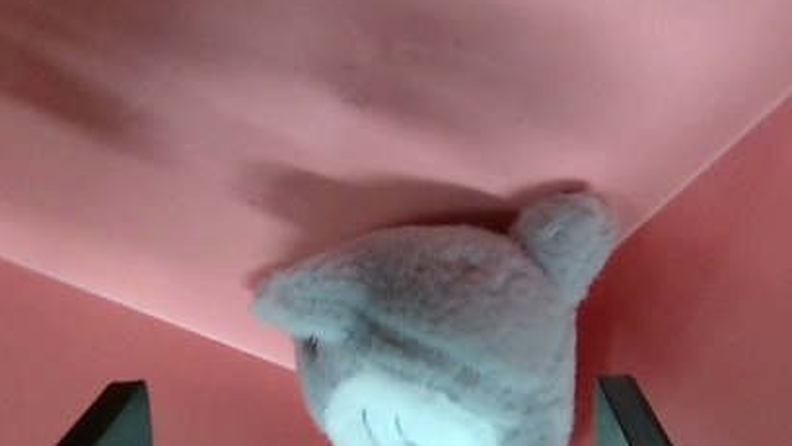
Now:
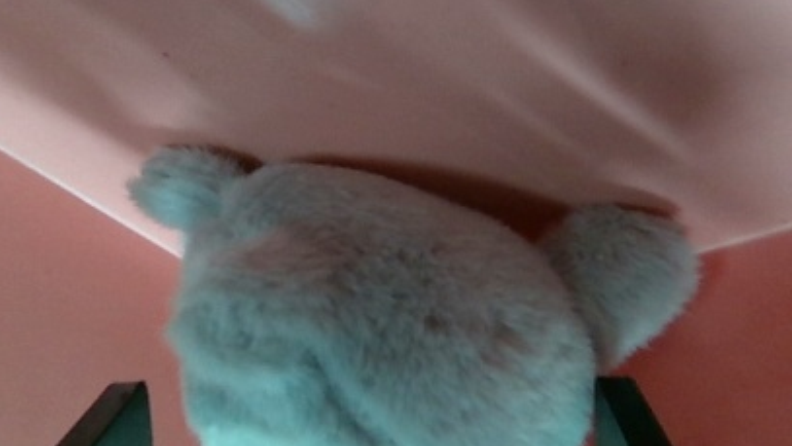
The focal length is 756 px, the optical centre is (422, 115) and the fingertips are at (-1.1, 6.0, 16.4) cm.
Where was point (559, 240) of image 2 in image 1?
[515, 227]
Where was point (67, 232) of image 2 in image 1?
[210, 368]
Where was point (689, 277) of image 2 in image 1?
[603, 220]
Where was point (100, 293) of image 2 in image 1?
[242, 408]
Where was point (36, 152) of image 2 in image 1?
[178, 310]
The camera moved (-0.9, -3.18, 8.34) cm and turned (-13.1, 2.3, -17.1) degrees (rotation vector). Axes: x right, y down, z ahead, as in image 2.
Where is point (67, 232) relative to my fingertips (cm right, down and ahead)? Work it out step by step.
In image 1: (210, 368)
Lens distortion: small
Corrected for the turn = (210, 368) rotated by (13.1, -2.3, 17.1) degrees = (148, 116)
Parallax in y = 116 − 232 = -116 px
Pixels from centre = 116 − 115 = 1 px
Depth = (focal length × move down − pixels from centre × move ahead) ÷ parallax = (756 × (-3.18) − 1 × 8.34) ÷ (-116) = (-2404.08 − 8.34) ÷ (-116) = -2412.42 ÷ (-116) = 20.8 cm
Right of the camera = (x − centre x) × depth ÷ focal length = (67 − 422) × 20.8 ÷ 756 = -9.8 cm
Down from the camera = (y − centre y) × depth ÷ focal length = (232 − 115) × 20.8 ÷ 756 = 3.2 cm
From the fingertips = (right, down, depth) − fingertips = (-9.8, 3.2, 20.8) − (-1.1, 6.0, 16.4) = (-8.7, -2.8, 4.4) cm
Would closing now pinch that exact spot? no
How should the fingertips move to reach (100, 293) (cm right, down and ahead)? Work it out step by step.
In image 1: (242, 408)
Lens distortion: small
Corrected for the turn = (242, 408) rotated by (13.1, -2.3, 17.1) degrees = (169, 161)
Parallax in y = 161 − 293 = -132 px
Pixels from centre = 161 − 115 = 46 px
Depth = (focal length × move down − pixels from centre × move ahead) ÷ parallax = (756 × (-3.18) − 46 × 8.34) ÷ (-132) = (-2404.08 − 383.64) ÷ (-132) = -2787.72 ÷ (-132) = 21.1 cm
Right of the camera = (x − centre x) × depth ÷ focal length = (100 − 422) × 21.1 ÷ 756 = -9.0 cm
Down from the camera = (y − centre y) × depth ÷ focal length = (293 − 115) × 21.1 ÷ 756 = 5.0 cm
From the fingertips = (right, down, depth) − fingertips = (-9.0, 5.0, 21.1) − (-1.1, 6.0, 16.4) = (-7.9, -1.0, 4.7) cm
Would closing now pinch that exact spot? no
